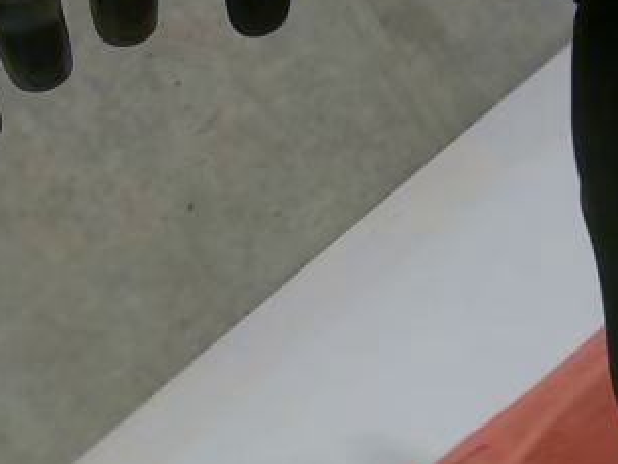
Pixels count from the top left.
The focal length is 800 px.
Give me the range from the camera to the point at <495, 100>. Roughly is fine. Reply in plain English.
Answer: The z-distance from the camera to the point at <495, 100> is 699 millimeters.
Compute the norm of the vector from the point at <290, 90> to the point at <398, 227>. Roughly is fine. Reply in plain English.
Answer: A string stretched from the point at <290, 90> to the point at <398, 227> would measure 173 millimeters.
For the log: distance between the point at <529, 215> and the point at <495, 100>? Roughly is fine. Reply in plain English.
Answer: Measured in 3D, the distance from the point at <529, 215> to the point at <495, 100> is 310 millimeters.
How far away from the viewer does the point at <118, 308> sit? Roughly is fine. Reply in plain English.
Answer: Along the camera's viewing axis, the point at <118, 308> is 628 millimeters out.
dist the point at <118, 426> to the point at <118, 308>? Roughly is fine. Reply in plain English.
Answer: From the point at <118, 426> to the point at <118, 308> it is 96 millimeters.
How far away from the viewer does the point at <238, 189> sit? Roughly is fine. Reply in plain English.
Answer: The photo places the point at <238, 189> at a depth of 646 millimeters.
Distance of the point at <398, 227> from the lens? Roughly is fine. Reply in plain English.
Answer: Looking through the camera, the point at <398, 227> is about 539 millimeters away.
